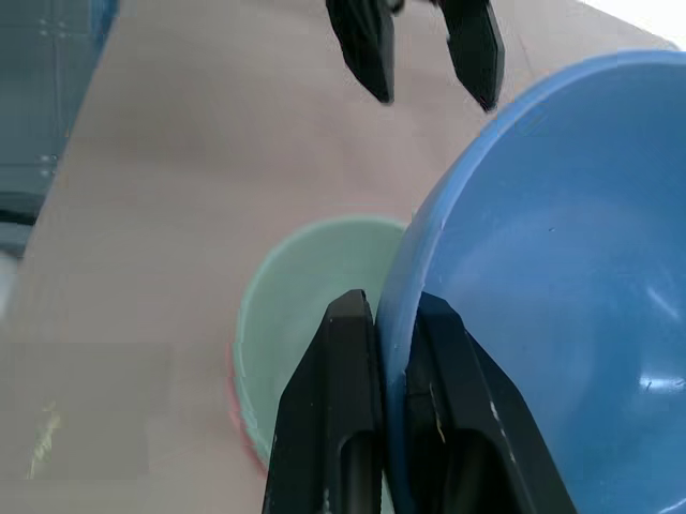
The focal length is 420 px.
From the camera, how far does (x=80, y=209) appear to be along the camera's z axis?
22.4cm

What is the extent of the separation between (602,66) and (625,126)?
36 millimetres

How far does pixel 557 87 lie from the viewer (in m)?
0.07

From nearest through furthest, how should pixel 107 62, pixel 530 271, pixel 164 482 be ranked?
1. pixel 530 271
2. pixel 164 482
3. pixel 107 62

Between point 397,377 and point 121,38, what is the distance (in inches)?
12.87

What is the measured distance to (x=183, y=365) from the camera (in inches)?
7.89

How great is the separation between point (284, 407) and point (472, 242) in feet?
0.23

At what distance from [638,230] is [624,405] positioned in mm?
57

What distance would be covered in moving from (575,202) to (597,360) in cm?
5.3

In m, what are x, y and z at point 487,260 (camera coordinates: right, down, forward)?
(0.041, 0.001, 0.116)

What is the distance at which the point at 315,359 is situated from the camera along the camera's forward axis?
0.07m

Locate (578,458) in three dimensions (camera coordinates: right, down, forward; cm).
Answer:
(7.5, 6.3, 13.0)

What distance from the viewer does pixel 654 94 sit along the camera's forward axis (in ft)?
0.30

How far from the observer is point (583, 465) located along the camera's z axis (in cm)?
13.0

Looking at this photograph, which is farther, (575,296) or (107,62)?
(107,62)

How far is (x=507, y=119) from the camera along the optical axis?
7.2 centimetres

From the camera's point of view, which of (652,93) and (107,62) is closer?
(652,93)

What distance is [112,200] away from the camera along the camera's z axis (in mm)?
232

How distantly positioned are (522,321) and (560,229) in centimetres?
2.9

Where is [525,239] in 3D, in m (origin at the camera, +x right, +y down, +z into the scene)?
(0.054, -0.005, 0.120)

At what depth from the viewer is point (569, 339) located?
0.430ft

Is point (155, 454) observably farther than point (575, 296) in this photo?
Yes

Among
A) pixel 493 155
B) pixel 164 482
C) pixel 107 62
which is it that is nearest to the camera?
pixel 493 155
